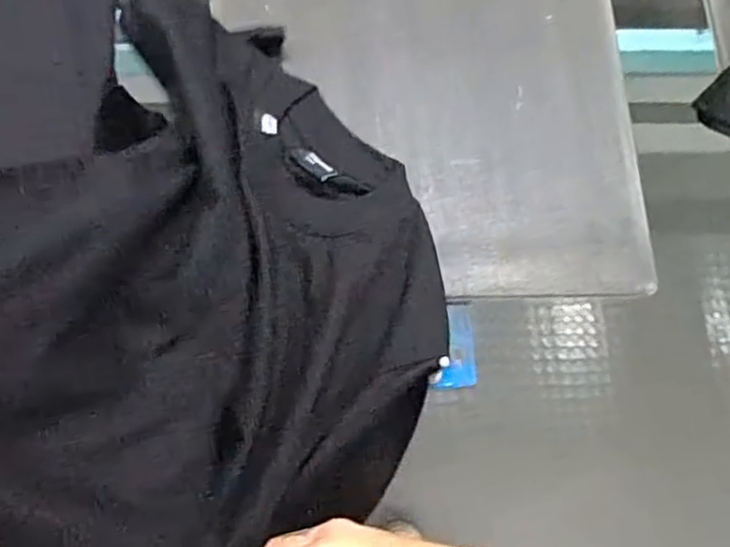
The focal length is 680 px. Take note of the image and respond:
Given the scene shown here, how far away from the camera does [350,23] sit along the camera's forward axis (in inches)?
26.72

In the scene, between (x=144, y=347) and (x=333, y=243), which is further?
(x=333, y=243)

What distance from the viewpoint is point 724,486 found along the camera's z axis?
60.12 inches

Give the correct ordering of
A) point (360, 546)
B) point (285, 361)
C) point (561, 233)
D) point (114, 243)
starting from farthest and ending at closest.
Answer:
point (561, 233), point (285, 361), point (114, 243), point (360, 546)

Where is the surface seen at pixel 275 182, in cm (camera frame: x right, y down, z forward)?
(-7.8, -8.1, 59.0)

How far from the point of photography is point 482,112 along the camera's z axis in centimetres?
65.0

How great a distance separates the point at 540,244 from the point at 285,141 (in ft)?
0.813

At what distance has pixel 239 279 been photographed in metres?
0.540

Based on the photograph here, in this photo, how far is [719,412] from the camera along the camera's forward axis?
154.8 centimetres

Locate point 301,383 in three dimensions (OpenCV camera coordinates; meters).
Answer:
(-0.052, 0.088, 0.551)

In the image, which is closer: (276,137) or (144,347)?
(144,347)

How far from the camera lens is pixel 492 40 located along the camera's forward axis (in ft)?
2.208

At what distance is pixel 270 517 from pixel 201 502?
5.5cm

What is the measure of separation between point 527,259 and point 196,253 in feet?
0.949

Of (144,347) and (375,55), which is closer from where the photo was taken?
(144,347)

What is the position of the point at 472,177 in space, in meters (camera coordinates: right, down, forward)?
(0.099, -0.090, 0.629)

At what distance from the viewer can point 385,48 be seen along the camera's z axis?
67.3cm

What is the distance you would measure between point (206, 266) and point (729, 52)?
0.564 meters

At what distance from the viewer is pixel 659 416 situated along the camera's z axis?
1571 millimetres

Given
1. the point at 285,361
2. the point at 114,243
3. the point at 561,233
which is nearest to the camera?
the point at 114,243

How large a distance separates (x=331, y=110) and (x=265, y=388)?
267 millimetres

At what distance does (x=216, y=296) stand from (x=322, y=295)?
9.0 centimetres

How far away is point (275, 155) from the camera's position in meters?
0.600
